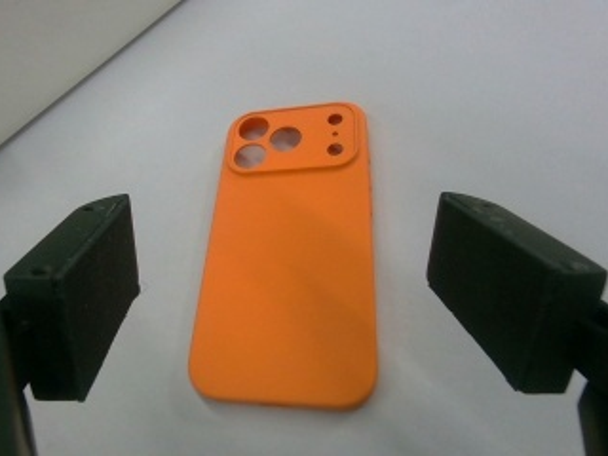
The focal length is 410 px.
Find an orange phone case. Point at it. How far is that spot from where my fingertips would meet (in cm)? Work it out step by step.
Where the fingertips would meet: pixel (286, 251), depth: about 11.2 cm
Orange phone case: pixel (291, 257), depth: about 18.0 cm
Forward = object depth - fingertip depth = 18.0 - 11.2 = 6.8 cm
Right of the fingertips: about 0.8 cm
Down from the fingertips: about 0.6 cm
Straight-line distance = sqrt(forward^2 + right^2 + down^2) = sqrt(6.8^2 + 0.8^2 + 0.6^2) = 6.9 cm
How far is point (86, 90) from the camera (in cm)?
30.5
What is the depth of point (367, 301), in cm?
16.3
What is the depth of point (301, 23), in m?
0.284
